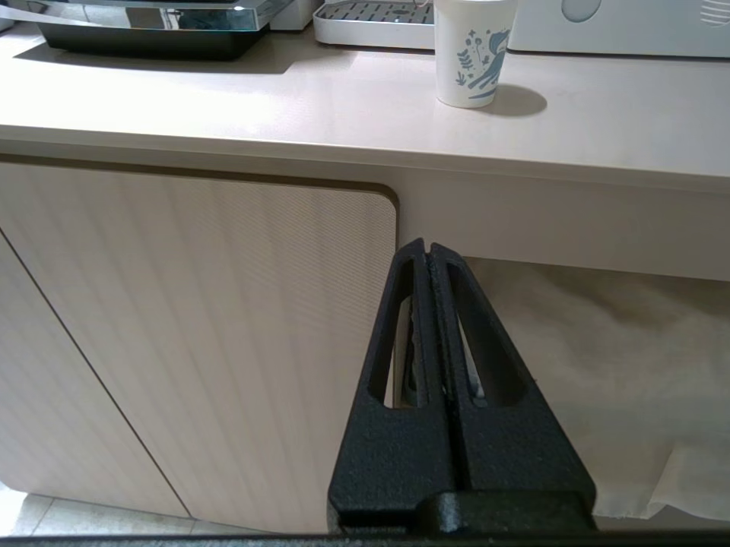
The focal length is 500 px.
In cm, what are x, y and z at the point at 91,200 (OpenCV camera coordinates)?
(-25.3, -6.8, 46.8)

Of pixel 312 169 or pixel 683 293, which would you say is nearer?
pixel 312 169

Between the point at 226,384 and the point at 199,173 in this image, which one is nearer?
the point at 199,173

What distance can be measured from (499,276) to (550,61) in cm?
29.1

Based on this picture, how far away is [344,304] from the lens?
0.502 metres

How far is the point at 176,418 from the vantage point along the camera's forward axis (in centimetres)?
73.1

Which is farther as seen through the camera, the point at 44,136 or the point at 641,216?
the point at 44,136

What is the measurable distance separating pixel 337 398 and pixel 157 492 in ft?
1.821

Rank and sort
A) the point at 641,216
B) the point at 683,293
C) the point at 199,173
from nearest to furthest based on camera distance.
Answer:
the point at 641,216 → the point at 199,173 → the point at 683,293

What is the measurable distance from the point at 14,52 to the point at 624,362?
840mm

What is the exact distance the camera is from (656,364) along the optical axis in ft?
2.116

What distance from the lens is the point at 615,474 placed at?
2.253 ft

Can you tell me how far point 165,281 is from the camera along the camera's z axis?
52.7cm

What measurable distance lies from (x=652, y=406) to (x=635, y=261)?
35.5cm

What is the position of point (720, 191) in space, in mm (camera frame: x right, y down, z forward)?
(267, -62, 360)

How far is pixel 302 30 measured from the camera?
1.989 ft

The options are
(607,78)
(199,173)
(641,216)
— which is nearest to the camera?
(641,216)

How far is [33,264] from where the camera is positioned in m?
0.548

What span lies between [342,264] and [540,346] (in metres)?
0.356

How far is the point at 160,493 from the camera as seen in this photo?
0.949 meters

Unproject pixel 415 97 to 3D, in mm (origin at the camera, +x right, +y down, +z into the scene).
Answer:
(47, -164, 460)

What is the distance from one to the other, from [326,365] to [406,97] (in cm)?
30.7

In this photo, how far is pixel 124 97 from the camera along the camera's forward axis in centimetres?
47.2
